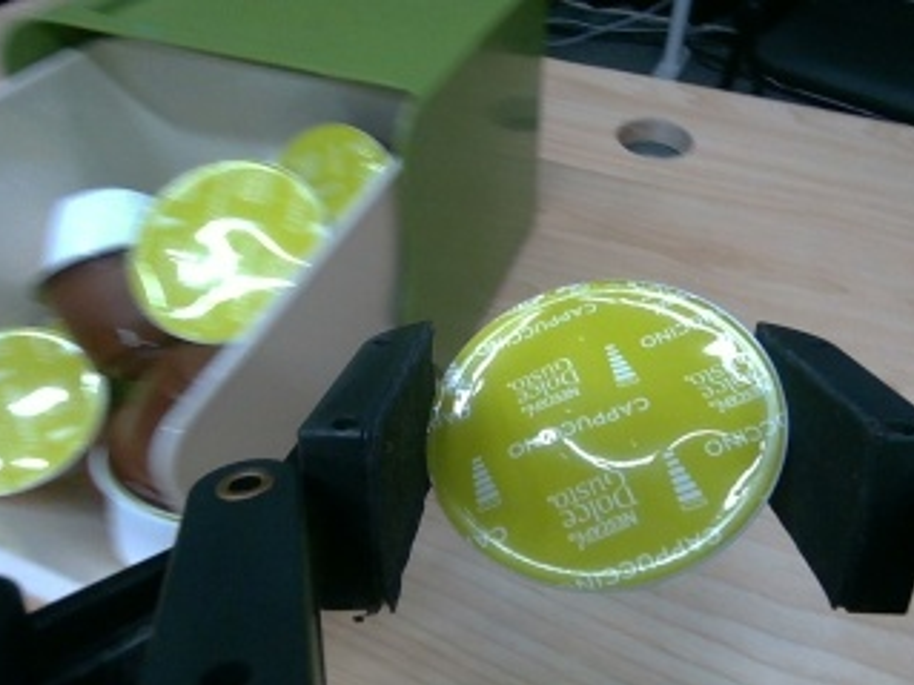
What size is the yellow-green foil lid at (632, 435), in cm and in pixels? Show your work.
True size ≈ 4.6 cm
Edge pixels: (431, 435), (783, 435)
Size in the image = 783 − 431 = 352 px
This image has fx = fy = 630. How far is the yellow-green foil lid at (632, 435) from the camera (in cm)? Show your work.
Distance from the camera = focal length × true size ÷ size in the image = 630 × 4.6 ÷ 352 = 8.2 cm
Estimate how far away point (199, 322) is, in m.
0.16
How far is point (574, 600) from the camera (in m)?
0.21
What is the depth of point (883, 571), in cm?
7.0
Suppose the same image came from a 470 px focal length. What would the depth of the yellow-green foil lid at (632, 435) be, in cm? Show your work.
Distance from the camera = focal length × true size ÷ size in the image = 470 × 4.6 ÷ 352 = 6.1 cm
